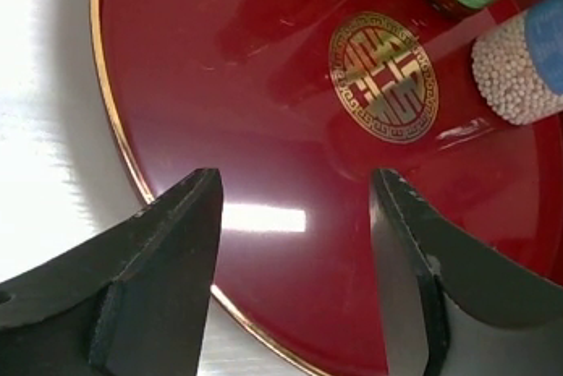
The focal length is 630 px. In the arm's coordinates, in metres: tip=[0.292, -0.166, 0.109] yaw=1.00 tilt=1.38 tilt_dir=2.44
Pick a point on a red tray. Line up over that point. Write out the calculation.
Red tray: pixel (272, 51)
Spot straight below the gripper: (143, 260)
Offset right in the picture ≈ 0.046 m
Offset up in the picture ≈ 0.099 m
Picture right, in the arm's axes = (cos(yaw), sin(yaw)) = (cos(1.00), sin(1.00)) = (0.540, 0.841)
Picture up, in the arm's axes = (-sin(yaw), cos(yaw)) = (-0.841, 0.540)
Move = offset right × picture right + offset up × picture up = 0.046 × (0.540, 0.841) + 0.099 × (-0.841, 0.540) = (-0.058, 0.092) m
Target = tip + move = (0.292, -0.166) + (-0.058, 0.092) = (0.234, -0.074) m
Length of the move = √((-0.058)² + 0.092²) = 0.109 m
Lined up to begin with (within 0.02 m)? 0.109 ≥ 0.02, so no
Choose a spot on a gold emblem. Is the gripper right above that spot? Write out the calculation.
Gold emblem: pixel (384, 78)
Spot straight below the gripper: (143, 260)
Offset right in the picture ≈ 0.110 m
Offset up in the picture ≈ 0.104 m
Picture right, in the arm's axes = (cos(yaw), sin(yaw)) = (cos(1.00), sin(1.00)) = (0.540, 0.841)
Picture up, in the arm's axes = (-sin(yaw), cos(yaw)) = (-0.841, 0.540)
Move = offset right × picture right + offset up × picture up = 0.110 × (0.540, 0.841) + 0.104 × (-0.841, 0.540) = (-0.028, 0.149) m
Target = tip + move = (0.292, -0.166) + (-0.028, 0.149) = (0.264, -0.017) m
Length of the move = √((-0.028)² + 0.149²) = 0.152 m
Lined up (within 0.02 m)? 0.152 ≥ 0.02, so no
